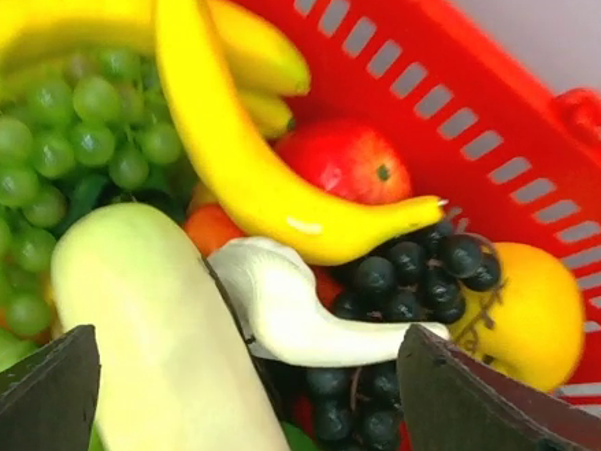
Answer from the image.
The Euclidean distance from the gripper fingertips to the red apple located at (336,151) is 160 millimetres.
The sideways correction needed to align the end effector with the yellow banana located at (331,226) is 34 millimetres right.
The distance from the camera to the yellow banana located at (331,226) is 252 millimetres.
The separation between the fingertips and the white vegetable located at (303,336) measures 86 millimetres.
